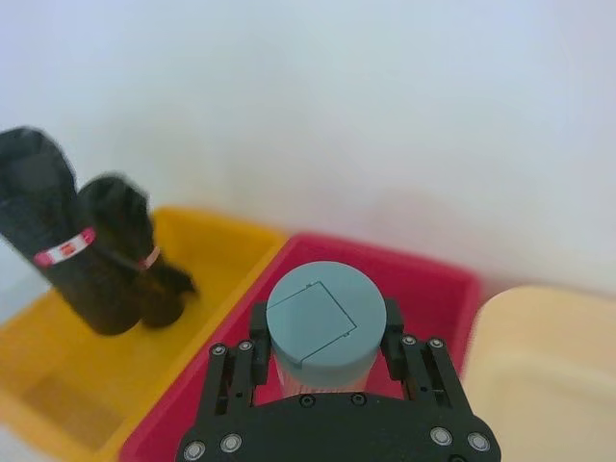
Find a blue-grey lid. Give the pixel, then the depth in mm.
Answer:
[326, 316], 159 mm

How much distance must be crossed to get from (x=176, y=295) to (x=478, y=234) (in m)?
0.296

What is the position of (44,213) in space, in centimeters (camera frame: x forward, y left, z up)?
(21.7, 15.3, 1.0)

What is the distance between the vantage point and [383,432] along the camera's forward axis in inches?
3.87

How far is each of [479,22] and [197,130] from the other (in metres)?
0.274

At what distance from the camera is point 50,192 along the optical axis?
21.4 cm

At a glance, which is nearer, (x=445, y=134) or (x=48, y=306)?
(x=445, y=134)

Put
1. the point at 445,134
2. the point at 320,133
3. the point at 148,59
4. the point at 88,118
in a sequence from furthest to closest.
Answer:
the point at 88,118
the point at 148,59
the point at 320,133
the point at 445,134

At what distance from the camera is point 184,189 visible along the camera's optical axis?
453 mm

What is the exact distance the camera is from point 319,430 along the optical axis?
10.0cm

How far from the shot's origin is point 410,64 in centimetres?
26.1

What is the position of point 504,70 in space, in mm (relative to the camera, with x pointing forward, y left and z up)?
(235, -122, 101)

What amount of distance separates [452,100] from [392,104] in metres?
0.044

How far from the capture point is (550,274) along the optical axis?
0.998ft

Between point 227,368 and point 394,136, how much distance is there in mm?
223

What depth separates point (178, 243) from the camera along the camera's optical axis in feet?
1.524

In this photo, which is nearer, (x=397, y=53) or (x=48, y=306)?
(x=397, y=53)

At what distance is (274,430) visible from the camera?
3.98 inches
